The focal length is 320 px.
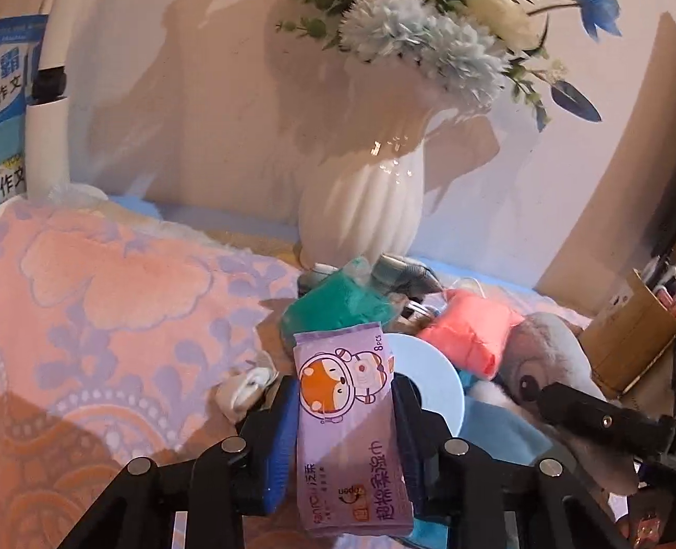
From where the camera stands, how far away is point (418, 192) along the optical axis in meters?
0.222

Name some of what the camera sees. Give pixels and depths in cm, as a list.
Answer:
- pink patterned cloth [86,319]: 13.8 cm
- green pouch [334,306]: 16.0 cm
- orange-pink pouch [472,332]: 13.9 cm
- pale blue roll [433,379]: 12.9 cm
- purple wet-wipe pack [350,429]: 9.8 cm

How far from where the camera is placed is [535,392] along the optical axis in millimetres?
143

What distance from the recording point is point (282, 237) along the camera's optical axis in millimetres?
299

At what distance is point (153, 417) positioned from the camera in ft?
0.385

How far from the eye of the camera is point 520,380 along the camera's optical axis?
0.155 metres

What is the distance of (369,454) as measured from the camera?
91mm

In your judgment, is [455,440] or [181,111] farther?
[181,111]

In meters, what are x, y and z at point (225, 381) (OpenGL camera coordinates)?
(-0.053, -0.050, -0.138)

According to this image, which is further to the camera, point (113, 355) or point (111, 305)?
point (111, 305)

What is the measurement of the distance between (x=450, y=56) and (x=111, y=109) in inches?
12.09

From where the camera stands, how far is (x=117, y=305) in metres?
0.155

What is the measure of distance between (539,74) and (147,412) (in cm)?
37.7

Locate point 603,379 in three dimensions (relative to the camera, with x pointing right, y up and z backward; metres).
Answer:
(0.283, -0.104, -0.239)

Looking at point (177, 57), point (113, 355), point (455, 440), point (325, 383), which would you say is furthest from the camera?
point (177, 57)

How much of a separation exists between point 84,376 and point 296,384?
0.109 metres

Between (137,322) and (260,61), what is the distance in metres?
0.235

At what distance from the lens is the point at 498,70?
0.144 meters
